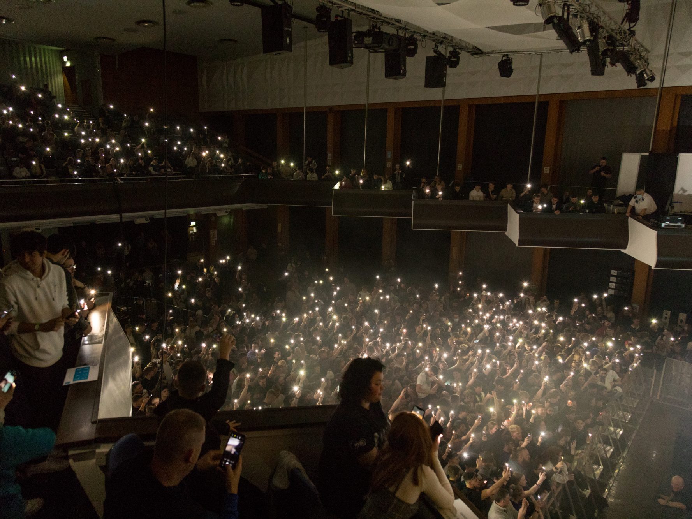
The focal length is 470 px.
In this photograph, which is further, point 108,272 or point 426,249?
point 426,249

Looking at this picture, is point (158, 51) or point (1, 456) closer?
point (1, 456)

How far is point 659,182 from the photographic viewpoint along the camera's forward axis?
8.80 m

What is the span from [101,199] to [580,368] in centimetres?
785

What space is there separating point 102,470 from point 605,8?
822 centimetres

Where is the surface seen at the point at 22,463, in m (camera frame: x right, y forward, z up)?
(-1.05, 1.50, -0.66)

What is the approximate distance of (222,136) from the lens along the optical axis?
13936 mm

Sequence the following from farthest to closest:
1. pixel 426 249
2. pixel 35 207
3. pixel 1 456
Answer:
pixel 426 249 → pixel 35 207 → pixel 1 456

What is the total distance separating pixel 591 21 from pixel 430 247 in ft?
24.6

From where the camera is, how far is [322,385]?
563cm

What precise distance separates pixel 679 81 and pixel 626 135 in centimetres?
133

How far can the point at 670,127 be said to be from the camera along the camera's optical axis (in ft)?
30.3

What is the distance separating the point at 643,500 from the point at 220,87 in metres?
14.9

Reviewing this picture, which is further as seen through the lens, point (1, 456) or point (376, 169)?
point (376, 169)

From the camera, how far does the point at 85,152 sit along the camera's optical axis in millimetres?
8137

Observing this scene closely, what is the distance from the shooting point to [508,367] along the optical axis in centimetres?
658

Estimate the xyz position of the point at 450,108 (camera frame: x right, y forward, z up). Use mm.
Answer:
(2638, 12030, 3818)

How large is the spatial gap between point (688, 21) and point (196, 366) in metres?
10.7

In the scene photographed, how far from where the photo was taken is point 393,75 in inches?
307

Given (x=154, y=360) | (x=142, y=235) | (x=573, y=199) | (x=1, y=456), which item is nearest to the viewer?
(x=1, y=456)

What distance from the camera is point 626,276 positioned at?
10062 mm

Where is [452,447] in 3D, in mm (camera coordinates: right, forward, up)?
(1050, 4683, -1855)

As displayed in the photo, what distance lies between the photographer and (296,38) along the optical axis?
514 inches
